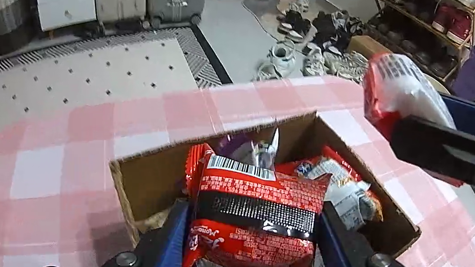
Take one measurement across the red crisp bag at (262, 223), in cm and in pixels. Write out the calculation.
Physical size: about 4.9 cm
Opposite edges: (194, 210), (313, 233)
Apparent size = sqrt((313 - 194)^2 + (233 - 210)^2) = 121 px
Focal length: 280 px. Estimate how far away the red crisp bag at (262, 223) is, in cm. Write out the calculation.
Depth = focal length * physical size / apparent size = 280 * 4.9 / 121 = 11.3 cm
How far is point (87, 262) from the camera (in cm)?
25.4
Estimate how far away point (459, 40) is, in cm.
145.9
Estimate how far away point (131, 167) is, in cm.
23.6
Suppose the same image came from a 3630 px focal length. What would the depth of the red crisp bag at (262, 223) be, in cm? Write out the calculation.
Depth = focal length * physical size / apparent size = 3630 * 4.9 / 121 = 147.0 cm
